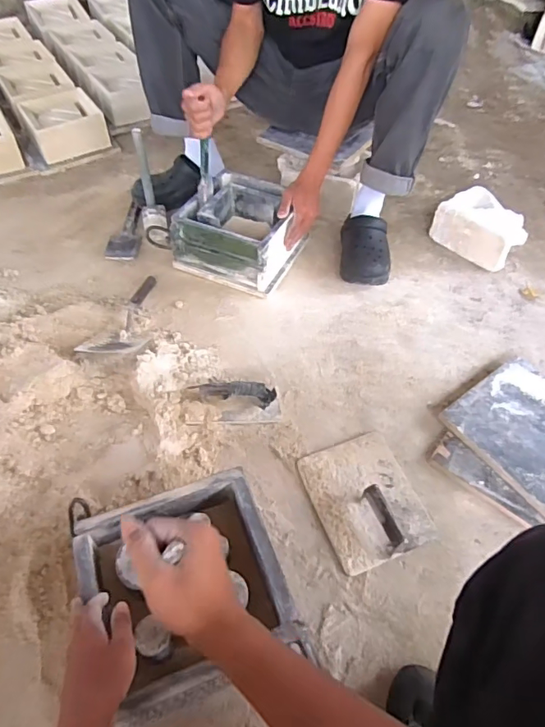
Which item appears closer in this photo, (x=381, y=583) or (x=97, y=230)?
(x=381, y=583)

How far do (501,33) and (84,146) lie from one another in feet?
6.124

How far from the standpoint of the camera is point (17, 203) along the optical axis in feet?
4.432

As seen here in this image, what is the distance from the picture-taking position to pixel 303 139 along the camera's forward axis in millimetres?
1216

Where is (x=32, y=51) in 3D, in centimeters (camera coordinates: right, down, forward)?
(-84.6, -110.0, 173.5)

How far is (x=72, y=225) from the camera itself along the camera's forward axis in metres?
1.295

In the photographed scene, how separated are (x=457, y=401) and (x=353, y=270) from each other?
14.11 inches

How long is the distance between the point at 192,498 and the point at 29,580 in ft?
0.865

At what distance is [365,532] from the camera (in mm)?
782

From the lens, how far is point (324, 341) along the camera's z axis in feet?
3.345

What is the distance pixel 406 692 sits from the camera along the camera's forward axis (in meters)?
0.630

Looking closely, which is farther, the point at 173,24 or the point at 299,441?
the point at 173,24

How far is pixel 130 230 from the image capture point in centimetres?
122.8

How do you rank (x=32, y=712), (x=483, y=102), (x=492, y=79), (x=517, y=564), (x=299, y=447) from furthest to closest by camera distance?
(x=492, y=79), (x=483, y=102), (x=299, y=447), (x=32, y=712), (x=517, y=564)

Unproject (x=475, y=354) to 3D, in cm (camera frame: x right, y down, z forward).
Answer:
(42.7, -2.0, 103.4)

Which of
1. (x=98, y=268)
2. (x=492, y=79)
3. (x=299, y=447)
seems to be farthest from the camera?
(x=492, y=79)

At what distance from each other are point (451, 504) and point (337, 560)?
21.5cm

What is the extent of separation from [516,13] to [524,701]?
257.9cm

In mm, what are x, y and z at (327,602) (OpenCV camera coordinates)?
(80, 351, 722)

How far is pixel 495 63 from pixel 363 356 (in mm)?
1780

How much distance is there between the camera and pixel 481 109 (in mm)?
1769

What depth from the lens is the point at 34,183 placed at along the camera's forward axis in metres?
1.394

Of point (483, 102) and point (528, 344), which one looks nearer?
point (528, 344)
